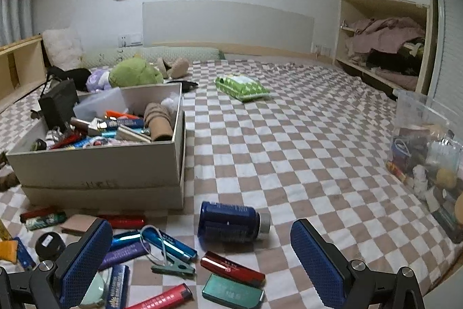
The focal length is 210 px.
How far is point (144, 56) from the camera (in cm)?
111.8
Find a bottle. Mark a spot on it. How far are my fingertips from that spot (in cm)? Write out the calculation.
Where the fingertips would meet: pixel (204, 217), depth ≈ 12.9 cm
Bottle: pixel (230, 225), depth ≈ 24.4 cm
Ahead = object depth - fingertip depth = 24.4 - 12.9 = 11.5 cm
Right of the fingertips ≈ 3.2 cm
Down from the fingertips ≈ 4.3 cm
Straight-line distance = sqrt(ahead^2 + right^2 + down^2) = sqrt(11.5^2 + 3.2^2 + 4.3^2) = 12.7 cm
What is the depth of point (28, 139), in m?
0.303
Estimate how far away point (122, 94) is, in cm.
45.5
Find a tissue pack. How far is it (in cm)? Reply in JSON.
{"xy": [242, 89], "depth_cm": 63.9}
